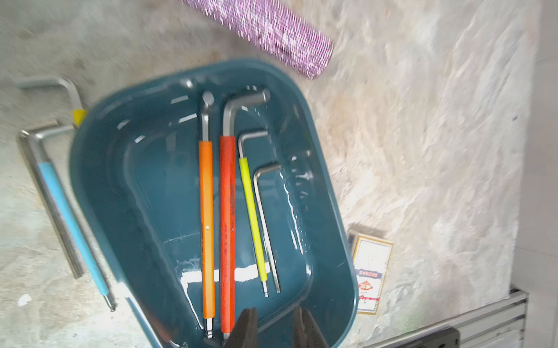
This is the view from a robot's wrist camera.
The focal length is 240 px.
Does the gap between the lens and the red-sleeved key at [227, 232] exceed 32 cm? Yes or no? no
the depth at the marbled grey-beige desktop at [405, 144]? Report lengths in centimetres. Answer in a sentence. The scene depth at the marbled grey-beige desktop at [405, 144] is 31.3 cm.
Checking: how far is the blue-sleeved key at [73, 224] from the plain grey key at [52, 202]? Report lengths in centimetres. Answer in a sentence. The estimated distance from the plain grey key at [52, 202] to the blue-sleeved key at [73, 224] is 2.1 cm.
Which is the closer of the two, the thin yellow-green key at [252, 217] or pixel [204, 95]? Answer in a sentence. Checking the thin yellow-green key at [252, 217] against pixel [204, 95], the one with less depth is pixel [204, 95].
How far away does the blue-sleeved key at [73, 224] sit from the point where this was shot? Report lengths in centimetres. Answer in a sentence. The blue-sleeved key at [73, 224] is at a depth of 18.7 cm.
Which has more distance from the camera: pixel [376, 143] or the orange-sleeved key at [206, 232]? Answer in a sentence. Of the two, the orange-sleeved key at [206, 232] and pixel [376, 143], the farther is pixel [376, 143].
